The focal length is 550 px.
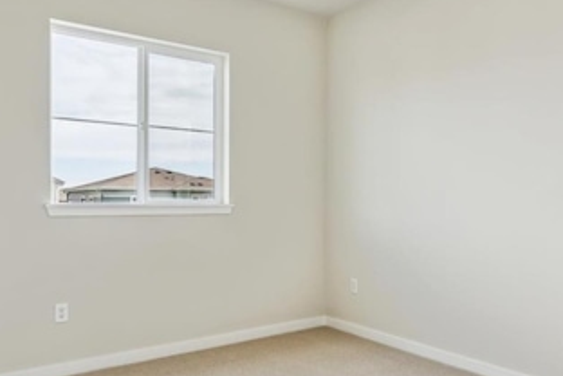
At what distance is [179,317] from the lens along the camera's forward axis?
4137 mm

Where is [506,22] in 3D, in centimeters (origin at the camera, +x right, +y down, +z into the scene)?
(138, -101, 322)

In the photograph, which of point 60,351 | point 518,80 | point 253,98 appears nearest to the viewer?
point 518,80

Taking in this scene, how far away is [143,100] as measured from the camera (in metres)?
4.09

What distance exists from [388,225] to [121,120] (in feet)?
6.69

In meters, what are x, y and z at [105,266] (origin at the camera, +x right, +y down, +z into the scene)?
(-1.12, 0.52, 3.87)

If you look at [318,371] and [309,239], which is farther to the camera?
[309,239]

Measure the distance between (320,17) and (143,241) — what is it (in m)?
2.40

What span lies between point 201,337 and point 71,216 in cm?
126

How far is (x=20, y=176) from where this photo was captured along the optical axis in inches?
142

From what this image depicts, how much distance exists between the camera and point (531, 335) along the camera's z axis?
3025 millimetres

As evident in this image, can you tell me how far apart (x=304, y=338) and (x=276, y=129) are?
171cm

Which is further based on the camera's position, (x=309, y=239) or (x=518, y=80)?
(x=309, y=239)

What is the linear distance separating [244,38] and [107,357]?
98.3 inches

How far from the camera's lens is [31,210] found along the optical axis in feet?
11.9

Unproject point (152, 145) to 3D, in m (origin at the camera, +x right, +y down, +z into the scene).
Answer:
(-0.88, -0.30, 4.13)

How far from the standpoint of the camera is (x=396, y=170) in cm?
410

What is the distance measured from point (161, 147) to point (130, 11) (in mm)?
930

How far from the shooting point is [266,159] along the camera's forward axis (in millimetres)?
4545

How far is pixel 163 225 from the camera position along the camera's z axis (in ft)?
13.5

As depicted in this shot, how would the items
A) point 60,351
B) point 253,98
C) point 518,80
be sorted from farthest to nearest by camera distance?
1. point 253,98
2. point 60,351
3. point 518,80

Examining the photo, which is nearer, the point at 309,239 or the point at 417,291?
the point at 417,291

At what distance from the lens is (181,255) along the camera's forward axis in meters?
4.16
